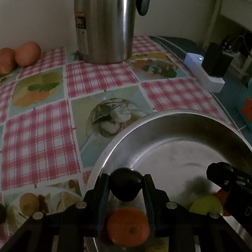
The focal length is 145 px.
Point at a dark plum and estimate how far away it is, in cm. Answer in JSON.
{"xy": [124, 184], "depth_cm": 11.0}
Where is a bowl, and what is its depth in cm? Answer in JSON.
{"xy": [168, 120], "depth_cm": 17.0}
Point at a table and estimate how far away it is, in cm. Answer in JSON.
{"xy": [36, 138], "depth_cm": 18.0}
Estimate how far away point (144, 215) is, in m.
0.12
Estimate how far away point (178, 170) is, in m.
0.17
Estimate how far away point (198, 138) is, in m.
0.18
